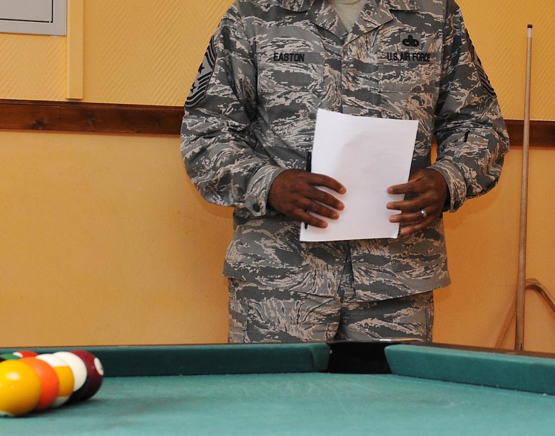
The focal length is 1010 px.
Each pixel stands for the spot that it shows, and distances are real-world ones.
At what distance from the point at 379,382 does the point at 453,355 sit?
116 millimetres

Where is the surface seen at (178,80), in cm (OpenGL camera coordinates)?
(-30, 41, -303)

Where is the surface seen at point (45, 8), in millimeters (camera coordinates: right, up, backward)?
(-678, 612, -2911)

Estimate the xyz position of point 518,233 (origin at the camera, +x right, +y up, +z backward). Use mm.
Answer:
(796, -50, -3380)

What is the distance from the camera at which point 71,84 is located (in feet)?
9.55

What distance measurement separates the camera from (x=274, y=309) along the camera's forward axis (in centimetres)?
247

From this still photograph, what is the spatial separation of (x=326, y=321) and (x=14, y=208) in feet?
3.37

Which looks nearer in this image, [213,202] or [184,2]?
[213,202]

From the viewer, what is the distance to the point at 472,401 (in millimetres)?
1328

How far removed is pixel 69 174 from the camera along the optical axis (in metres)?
2.96

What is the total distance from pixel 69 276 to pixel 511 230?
4.77 ft

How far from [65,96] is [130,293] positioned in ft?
2.02

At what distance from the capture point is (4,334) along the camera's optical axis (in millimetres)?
2910

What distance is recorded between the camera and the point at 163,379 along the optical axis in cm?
155

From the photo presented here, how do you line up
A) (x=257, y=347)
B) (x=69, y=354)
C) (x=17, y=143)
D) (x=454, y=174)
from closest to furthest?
1. (x=69, y=354)
2. (x=257, y=347)
3. (x=454, y=174)
4. (x=17, y=143)

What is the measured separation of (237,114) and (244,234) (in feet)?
0.99

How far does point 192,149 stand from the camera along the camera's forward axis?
8.23 feet

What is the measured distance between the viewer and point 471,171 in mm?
2516

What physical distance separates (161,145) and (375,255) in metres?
0.86

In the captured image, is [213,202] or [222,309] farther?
[222,309]

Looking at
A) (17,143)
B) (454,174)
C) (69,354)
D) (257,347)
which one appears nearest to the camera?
(69,354)

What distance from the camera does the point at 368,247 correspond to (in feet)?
8.15

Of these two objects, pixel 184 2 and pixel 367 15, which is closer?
pixel 367 15
